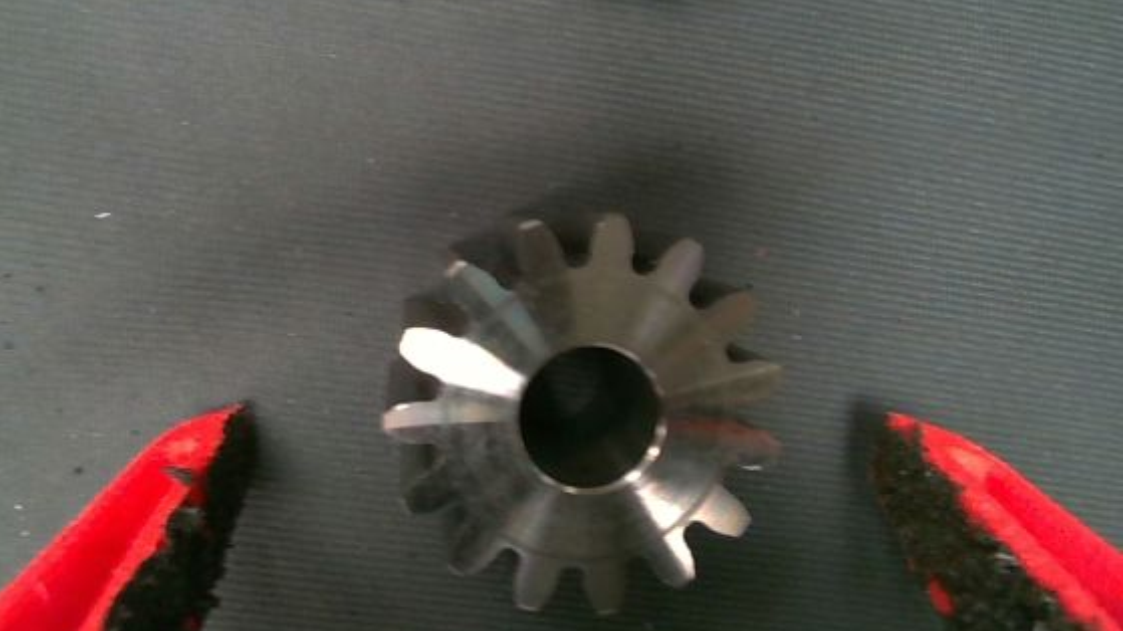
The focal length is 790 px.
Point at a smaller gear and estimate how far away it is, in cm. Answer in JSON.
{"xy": [541, 477], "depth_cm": 8.2}
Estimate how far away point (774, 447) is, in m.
0.086
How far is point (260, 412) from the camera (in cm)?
10.1
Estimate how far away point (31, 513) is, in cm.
9.9
